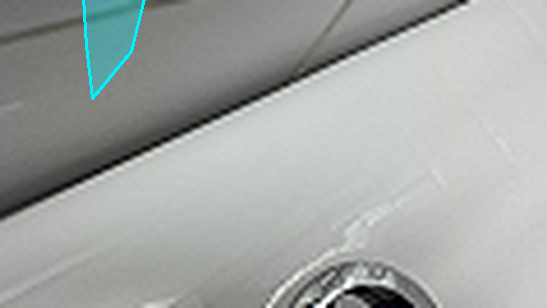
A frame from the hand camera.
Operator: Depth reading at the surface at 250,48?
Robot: approx. 0.135 meters
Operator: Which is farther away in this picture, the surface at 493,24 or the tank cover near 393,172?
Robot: the surface at 493,24
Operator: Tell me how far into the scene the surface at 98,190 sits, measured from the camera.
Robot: approx. 0.118 meters
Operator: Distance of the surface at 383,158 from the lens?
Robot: approx. 0.153 meters
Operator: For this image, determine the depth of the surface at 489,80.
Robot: approx. 0.192 meters
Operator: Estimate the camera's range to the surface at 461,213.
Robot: approx. 0.155 meters
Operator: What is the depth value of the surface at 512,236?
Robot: approx. 0.158 meters
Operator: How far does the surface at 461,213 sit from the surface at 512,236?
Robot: approx. 0.025 meters
